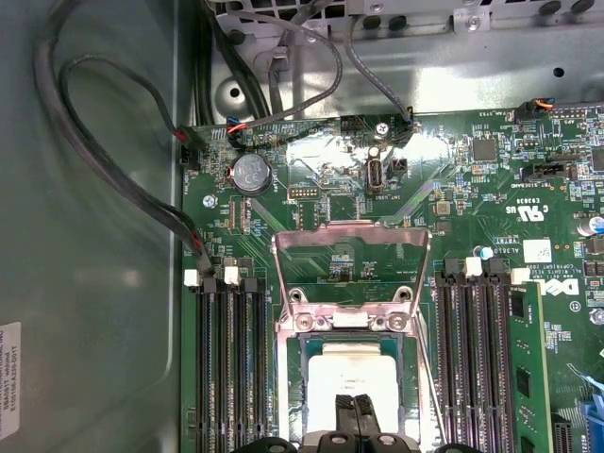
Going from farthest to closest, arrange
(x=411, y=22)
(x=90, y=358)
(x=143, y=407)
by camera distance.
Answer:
(x=411, y=22)
(x=143, y=407)
(x=90, y=358)

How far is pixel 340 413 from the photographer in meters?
0.13

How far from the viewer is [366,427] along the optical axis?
117 mm

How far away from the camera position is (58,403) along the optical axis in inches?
4.64

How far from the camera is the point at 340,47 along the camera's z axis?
0.727ft

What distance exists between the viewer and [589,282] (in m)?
0.18

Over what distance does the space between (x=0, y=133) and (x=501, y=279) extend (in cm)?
19.5

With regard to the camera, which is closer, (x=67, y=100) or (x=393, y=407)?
(x=67, y=100)

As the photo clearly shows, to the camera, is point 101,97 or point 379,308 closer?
point 101,97

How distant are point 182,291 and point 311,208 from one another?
8.2 centimetres

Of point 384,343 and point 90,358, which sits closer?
point 90,358

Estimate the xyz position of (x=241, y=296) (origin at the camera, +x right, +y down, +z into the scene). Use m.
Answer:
(-0.032, 0.035, 0.196)

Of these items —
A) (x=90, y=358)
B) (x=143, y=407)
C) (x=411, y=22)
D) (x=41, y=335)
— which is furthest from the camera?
(x=411, y=22)

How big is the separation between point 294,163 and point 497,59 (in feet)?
0.43

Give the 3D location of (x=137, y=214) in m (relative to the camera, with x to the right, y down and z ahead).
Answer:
(-0.074, -0.007, 0.167)

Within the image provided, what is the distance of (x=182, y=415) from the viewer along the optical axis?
194mm

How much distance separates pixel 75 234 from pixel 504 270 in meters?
0.17

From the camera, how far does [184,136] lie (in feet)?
0.61

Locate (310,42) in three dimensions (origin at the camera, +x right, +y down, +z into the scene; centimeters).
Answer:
(0.5, -11.2, 22.4)

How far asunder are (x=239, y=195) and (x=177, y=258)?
47 millimetres

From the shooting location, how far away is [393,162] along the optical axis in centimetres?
18.9

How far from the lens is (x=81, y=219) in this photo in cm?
13.1

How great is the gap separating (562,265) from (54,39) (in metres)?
0.23
